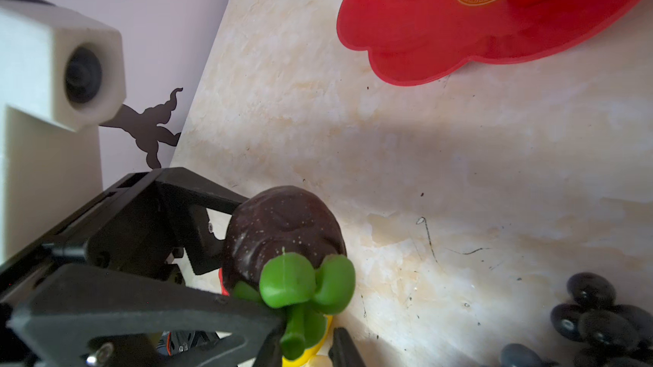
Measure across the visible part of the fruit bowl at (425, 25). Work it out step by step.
Actual size: about 18.7 cm
Opposite edges: (337, 32), (599, 32)
Size in the image = 599 - 337 = 262 px
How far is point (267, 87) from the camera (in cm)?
41.0
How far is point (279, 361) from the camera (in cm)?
8.5
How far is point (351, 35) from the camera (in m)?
0.251
